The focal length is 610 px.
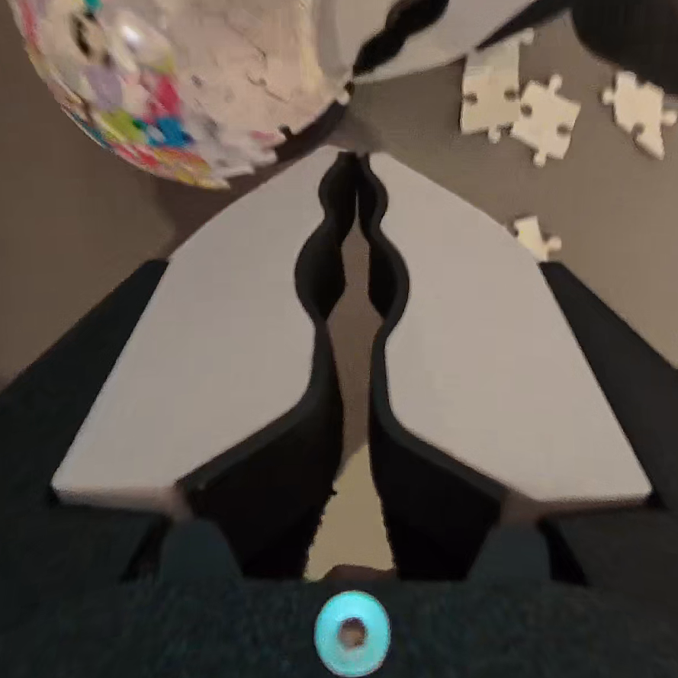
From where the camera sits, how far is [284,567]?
0.280m

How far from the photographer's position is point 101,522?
2.63 inches

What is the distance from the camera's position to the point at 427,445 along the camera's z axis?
0.072 meters

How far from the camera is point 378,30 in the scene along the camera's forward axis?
8.07 inches

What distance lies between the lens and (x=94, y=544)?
0.213 ft

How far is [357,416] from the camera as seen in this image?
0.276 m

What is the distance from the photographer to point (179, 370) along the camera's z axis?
8.0 centimetres

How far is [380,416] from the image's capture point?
0.075 metres
